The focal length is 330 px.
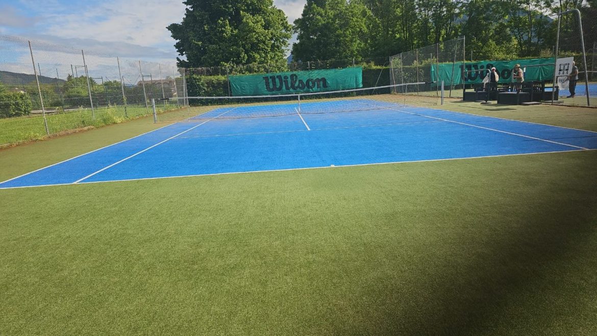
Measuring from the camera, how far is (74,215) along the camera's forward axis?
459 cm

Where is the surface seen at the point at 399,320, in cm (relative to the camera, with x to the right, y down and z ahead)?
(69, 104, 225)

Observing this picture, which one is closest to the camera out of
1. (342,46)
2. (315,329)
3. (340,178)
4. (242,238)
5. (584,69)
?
(315,329)

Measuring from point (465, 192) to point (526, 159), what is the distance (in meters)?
2.52

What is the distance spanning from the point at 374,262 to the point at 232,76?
1073 inches

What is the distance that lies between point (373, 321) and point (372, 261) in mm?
810

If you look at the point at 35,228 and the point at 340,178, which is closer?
the point at 35,228

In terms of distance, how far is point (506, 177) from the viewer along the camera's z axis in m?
5.21

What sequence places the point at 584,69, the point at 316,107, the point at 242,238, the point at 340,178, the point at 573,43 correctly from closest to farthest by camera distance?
1. the point at 242,238
2. the point at 340,178
3. the point at 584,69
4. the point at 573,43
5. the point at 316,107

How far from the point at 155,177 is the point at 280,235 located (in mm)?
3801

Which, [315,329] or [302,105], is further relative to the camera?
[302,105]

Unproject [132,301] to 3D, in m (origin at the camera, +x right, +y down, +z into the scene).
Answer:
(-1.32, 1.06, 2.61)

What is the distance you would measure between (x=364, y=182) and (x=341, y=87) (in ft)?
81.0

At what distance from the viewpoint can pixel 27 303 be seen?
265 cm

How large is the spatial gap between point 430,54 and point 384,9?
32.5 m

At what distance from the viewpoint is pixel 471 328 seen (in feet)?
7.11

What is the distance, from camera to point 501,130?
9.25m

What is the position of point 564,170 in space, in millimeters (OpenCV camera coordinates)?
(4365, 38, 5398)

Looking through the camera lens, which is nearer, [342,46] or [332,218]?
[332,218]

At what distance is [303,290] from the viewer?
2645 mm

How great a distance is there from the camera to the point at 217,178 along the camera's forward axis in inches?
240

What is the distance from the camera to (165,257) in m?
3.30

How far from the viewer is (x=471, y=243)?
3248 mm
